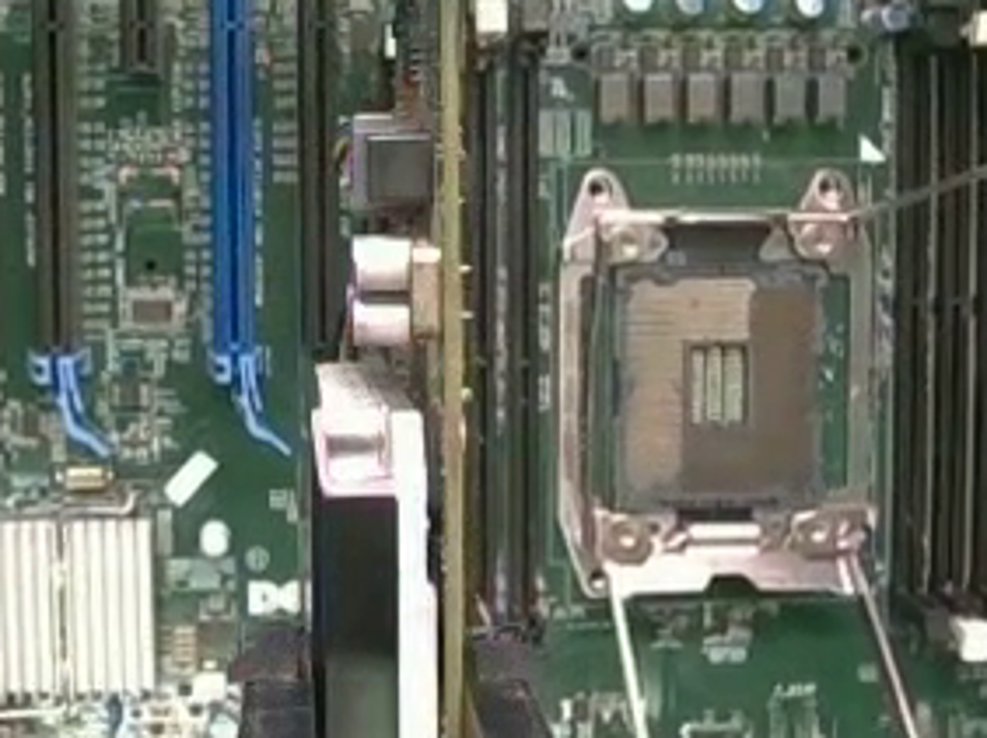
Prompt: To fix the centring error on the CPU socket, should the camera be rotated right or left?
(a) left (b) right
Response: (b)

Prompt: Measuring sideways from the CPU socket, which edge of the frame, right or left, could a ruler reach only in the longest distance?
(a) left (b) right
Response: (a)

